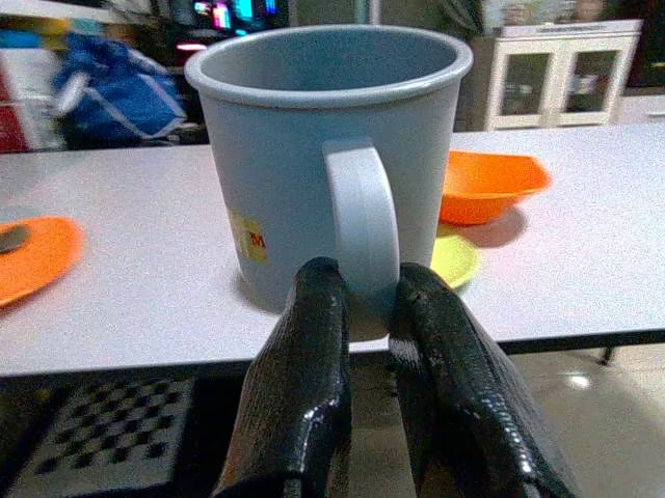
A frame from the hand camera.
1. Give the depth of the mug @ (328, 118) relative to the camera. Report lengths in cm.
About 10 centimetres
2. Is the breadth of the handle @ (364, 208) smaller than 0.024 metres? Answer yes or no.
Yes
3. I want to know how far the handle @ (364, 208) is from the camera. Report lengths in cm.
About 8 centimetres
